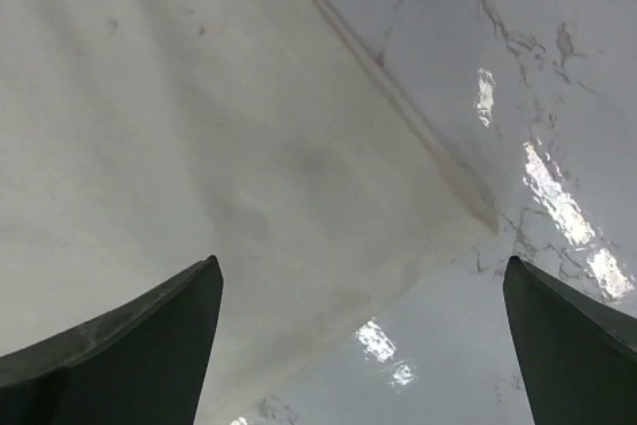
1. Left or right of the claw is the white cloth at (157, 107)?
That's left.
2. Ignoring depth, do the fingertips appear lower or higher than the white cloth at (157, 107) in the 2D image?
The fingertips are lower in the 2D image.
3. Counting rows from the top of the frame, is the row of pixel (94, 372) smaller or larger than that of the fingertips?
The row number is larger for pixel (94, 372).
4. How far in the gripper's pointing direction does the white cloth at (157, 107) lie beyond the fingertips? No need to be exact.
Looks like 7 cm.
